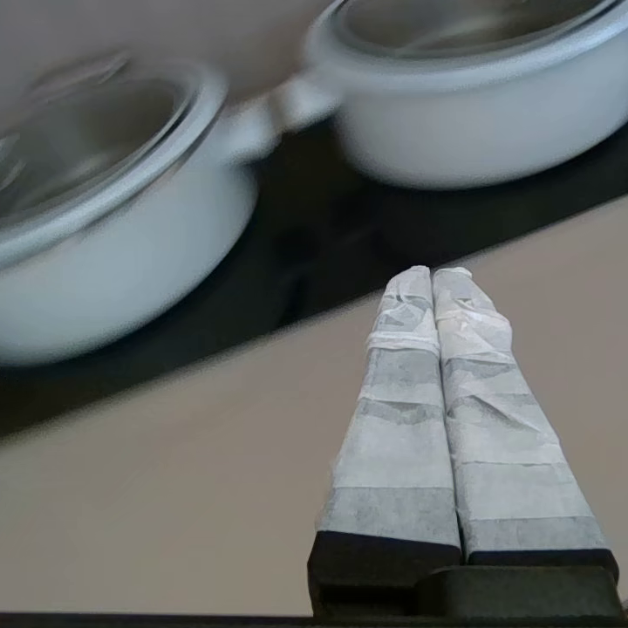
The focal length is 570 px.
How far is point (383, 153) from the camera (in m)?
0.544
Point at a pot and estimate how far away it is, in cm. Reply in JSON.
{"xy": [66, 223], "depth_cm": 42.3}
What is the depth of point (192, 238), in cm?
51.1
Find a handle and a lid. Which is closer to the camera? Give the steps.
Handle: at (90, 71), depth ≈ 66.3 cm
Lid: at (415, 66), depth ≈ 46.3 cm
Comparison: 46.3 < 66.3
Closer to the camera: lid
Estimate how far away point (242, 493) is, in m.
0.354
